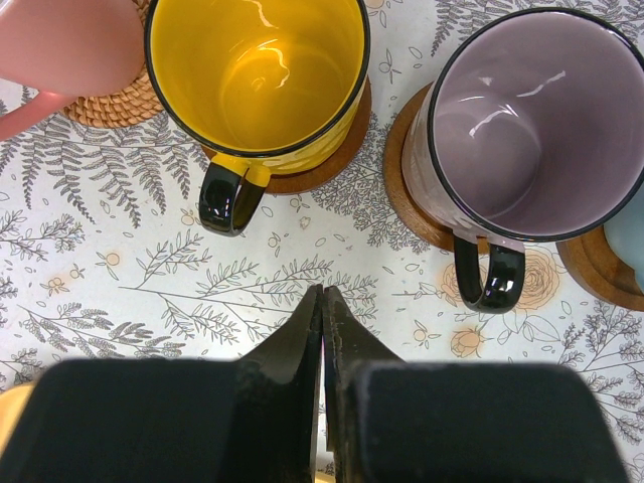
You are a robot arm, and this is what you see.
The camera is separated from the light blue cup at (628,237) by 211 mm.
The yellow cup at (257,69) has a depth from the camera of 231 mm.
From the viewpoint of this photo, the surface at (319,280) is 250 mm away.
Of the surface at (479,56) and the leaf-printed tablecloth at (121,282), the one farther from the camera is the leaf-printed tablecloth at (121,282).
Relative to the camera, the purple-grey cup at (523,121) sits at a depth of 223 mm.
The z-distance from the camera to the surface at (121,206) is 251 mm.
As the crow flies, the purple-grey cup at (523,121) to the yellow cup at (257,69) is 157 mm.
The estimated depth of the surface at (545,157) from the camera is 218 mm.
